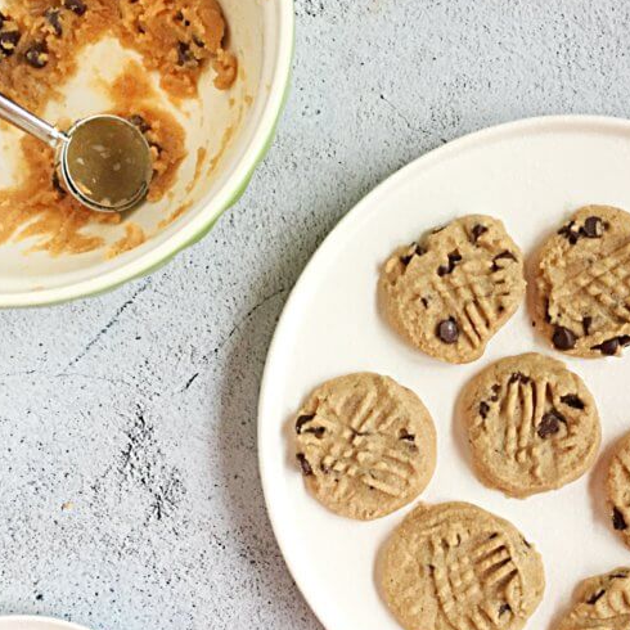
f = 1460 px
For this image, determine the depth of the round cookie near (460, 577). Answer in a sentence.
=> The round cookie near (460, 577) sits about 58.1 cm away.
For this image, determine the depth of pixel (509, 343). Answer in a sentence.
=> Pixel (509, 343) sits about 58.2 cm away.
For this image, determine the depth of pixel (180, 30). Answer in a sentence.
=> Pixel (180, 30) sits about 54.3 cm away.
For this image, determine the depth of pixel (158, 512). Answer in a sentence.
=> Pixel (158, 512) sits about 59.5 cm away.
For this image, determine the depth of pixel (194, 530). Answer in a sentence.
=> Pixel (194, 530) sits about 59.6 cm away.
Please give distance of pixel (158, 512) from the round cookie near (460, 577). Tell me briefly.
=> About 12.5 cm.
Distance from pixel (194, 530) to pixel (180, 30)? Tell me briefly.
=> Roughly 19.8 cm.
